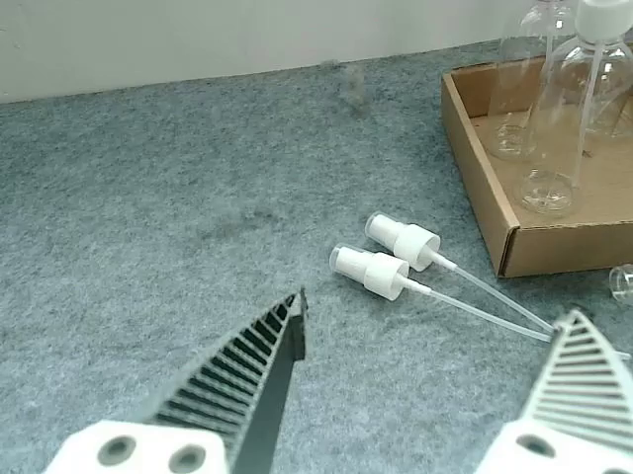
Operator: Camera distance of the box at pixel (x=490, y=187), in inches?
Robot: 9.2 in
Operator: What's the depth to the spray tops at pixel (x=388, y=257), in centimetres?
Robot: 24.3 cm
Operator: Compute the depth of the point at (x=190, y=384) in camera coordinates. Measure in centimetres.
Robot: 9.0 cm
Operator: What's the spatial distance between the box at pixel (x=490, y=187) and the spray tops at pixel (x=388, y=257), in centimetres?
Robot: 6.4 cm
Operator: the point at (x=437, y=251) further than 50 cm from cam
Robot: No
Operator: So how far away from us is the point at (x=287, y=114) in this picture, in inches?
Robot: 15.0 in
